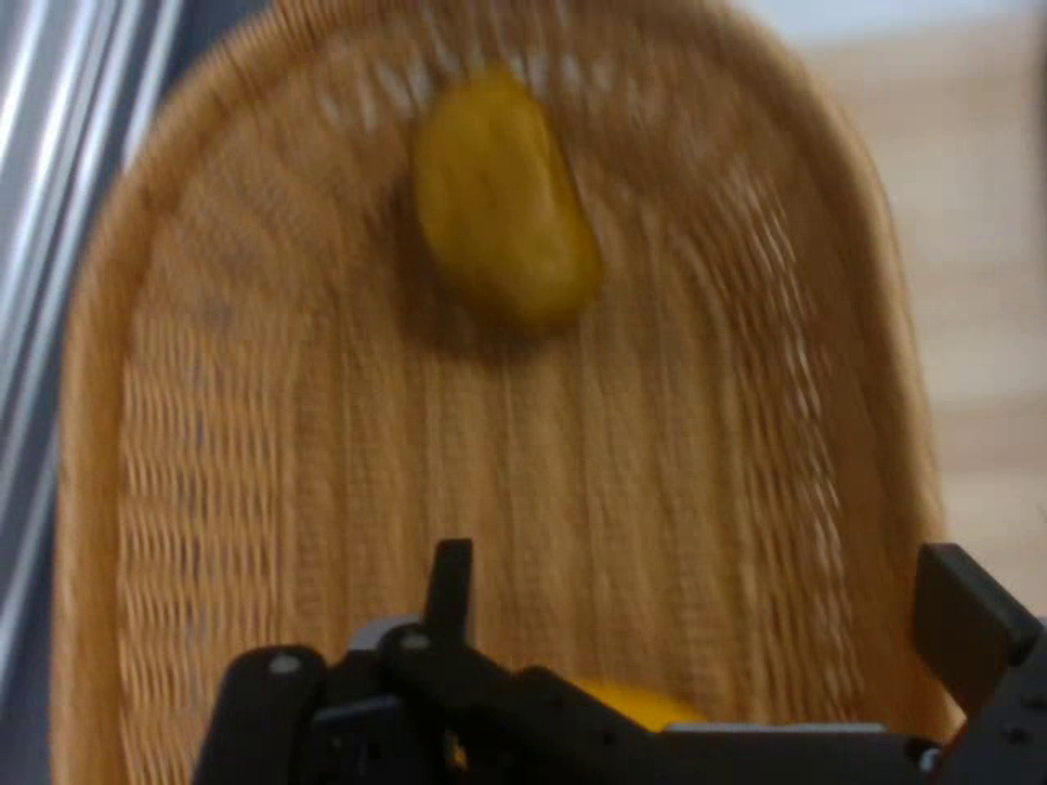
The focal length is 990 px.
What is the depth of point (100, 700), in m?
0.309
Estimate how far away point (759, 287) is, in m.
0.337
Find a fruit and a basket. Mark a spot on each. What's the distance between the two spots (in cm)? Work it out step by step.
Fruit: at (499, 197), depth ≈ 31.7 cm
Basket: at (247, 489), depth ≈ 35.7 cm
Difference across the image ≈ 13.4 cm
Depth difference = 35.7 − 31.7 = 4.0 cm
Straight-line distance = √(difference across the image² + depth difference²) = √(13.4² + 4.0²) = 14.0 cm
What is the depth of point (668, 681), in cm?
33.1
